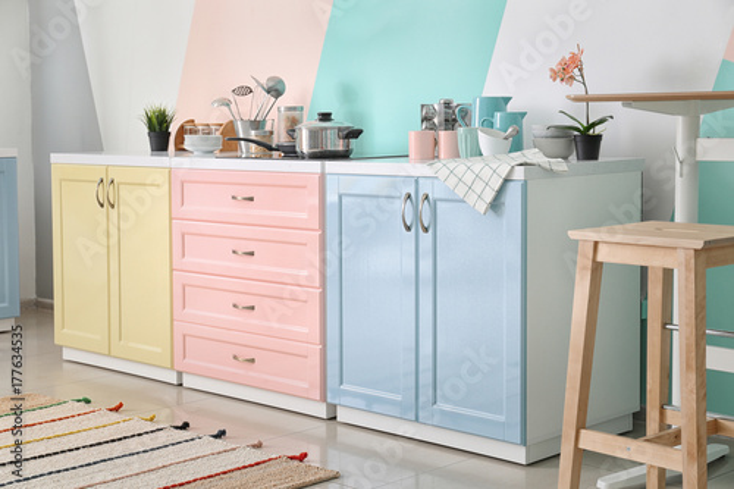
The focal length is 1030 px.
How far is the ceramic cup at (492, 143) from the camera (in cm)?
321.7
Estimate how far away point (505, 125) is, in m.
3.344
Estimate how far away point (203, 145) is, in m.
3.977
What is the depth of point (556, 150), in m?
3.197
